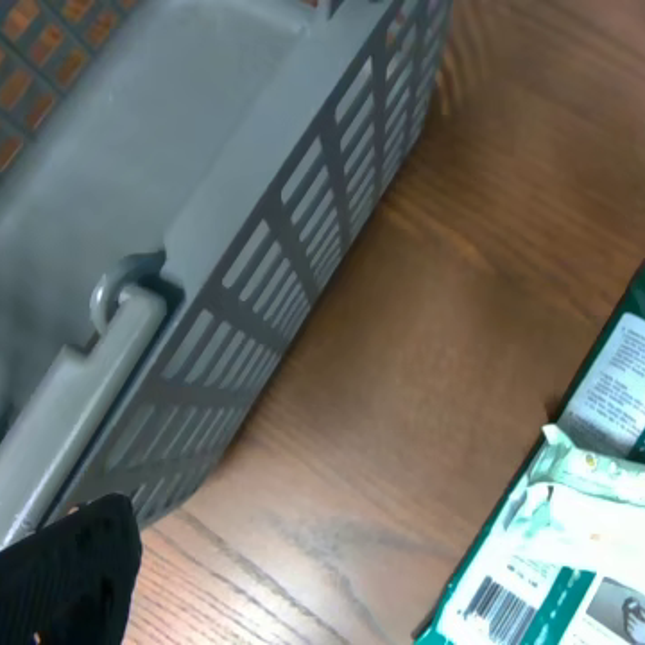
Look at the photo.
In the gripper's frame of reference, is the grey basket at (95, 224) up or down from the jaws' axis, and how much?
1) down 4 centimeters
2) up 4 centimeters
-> 1
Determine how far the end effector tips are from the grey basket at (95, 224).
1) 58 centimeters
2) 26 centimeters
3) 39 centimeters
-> 3
